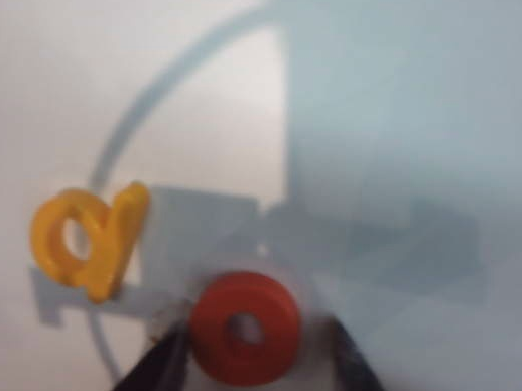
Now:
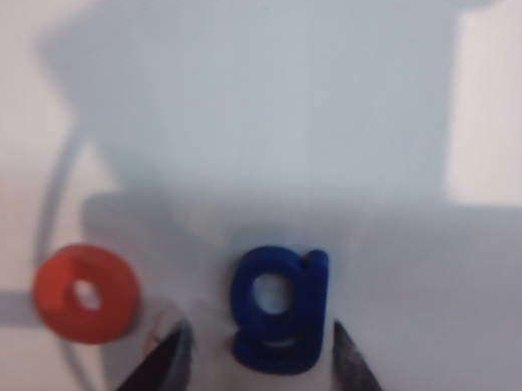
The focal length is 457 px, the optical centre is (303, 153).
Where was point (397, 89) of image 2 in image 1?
out of view
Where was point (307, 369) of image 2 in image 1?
out of view
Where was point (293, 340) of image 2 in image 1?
out of view
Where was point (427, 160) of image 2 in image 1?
out of view
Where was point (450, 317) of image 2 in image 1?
out of view
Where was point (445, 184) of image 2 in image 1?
out of view
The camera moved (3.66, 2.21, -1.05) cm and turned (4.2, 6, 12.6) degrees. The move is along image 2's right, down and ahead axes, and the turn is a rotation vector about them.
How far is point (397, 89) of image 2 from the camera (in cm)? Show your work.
In image 1: out of view, so can't triangulate
Estimated depth ≈ 9.3 cm
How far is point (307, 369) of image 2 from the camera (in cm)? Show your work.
In image 1: out of view, so can't triangulate
Estimated depth ≈ 11.0 cm
